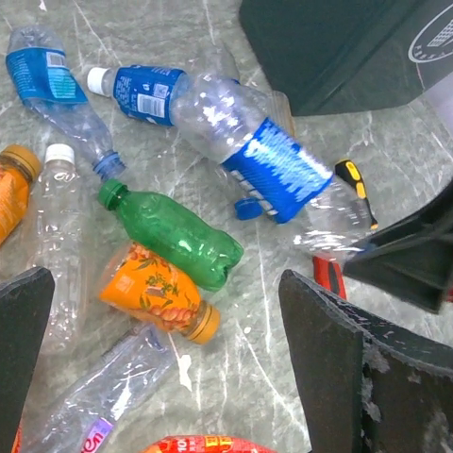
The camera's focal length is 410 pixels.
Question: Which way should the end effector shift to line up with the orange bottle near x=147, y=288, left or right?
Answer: left

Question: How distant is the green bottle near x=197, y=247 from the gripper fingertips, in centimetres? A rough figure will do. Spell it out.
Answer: twenty-five centimetres

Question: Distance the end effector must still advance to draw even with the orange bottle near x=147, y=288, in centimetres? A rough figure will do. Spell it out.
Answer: ten centimetres

